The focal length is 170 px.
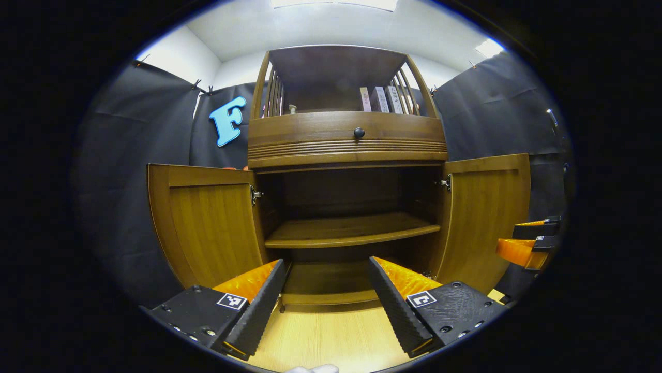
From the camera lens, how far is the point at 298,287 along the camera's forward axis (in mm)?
547

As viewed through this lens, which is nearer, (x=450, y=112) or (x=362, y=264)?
(x=362, y=264)

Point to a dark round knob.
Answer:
(359,132)

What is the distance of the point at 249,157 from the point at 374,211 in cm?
59.0

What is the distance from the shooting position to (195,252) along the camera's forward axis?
0.166 meters

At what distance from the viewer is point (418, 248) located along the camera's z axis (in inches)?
21.46

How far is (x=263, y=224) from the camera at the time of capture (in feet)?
1.410

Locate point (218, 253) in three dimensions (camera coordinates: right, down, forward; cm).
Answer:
(-19.2, 12.8, 22.3)

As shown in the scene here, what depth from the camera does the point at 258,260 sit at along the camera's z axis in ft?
1.174

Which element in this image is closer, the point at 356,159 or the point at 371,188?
the point at 356,159

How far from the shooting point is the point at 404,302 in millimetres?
64

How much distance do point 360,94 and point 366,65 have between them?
0.549 feet

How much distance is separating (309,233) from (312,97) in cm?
71.2

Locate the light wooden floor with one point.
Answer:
[331, 336]

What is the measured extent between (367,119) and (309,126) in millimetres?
150

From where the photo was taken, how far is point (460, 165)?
0.326m

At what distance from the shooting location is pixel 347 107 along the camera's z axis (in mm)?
722

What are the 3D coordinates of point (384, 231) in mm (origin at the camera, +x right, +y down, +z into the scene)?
(165, 143, 451)
